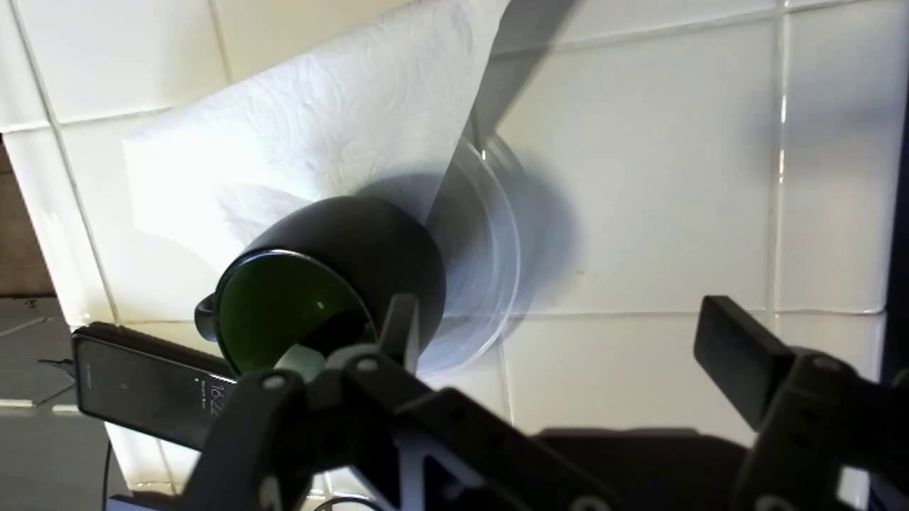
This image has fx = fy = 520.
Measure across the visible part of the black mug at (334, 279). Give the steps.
Physical size ≈ 11.7 cm
Opposite edges: (209, 295), (443, 266)
Size in the image = √((443 − 209)² + (295 − 266)²) = 236 px
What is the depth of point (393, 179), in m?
0.301
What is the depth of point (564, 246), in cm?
30.4
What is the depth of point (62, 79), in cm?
35.8
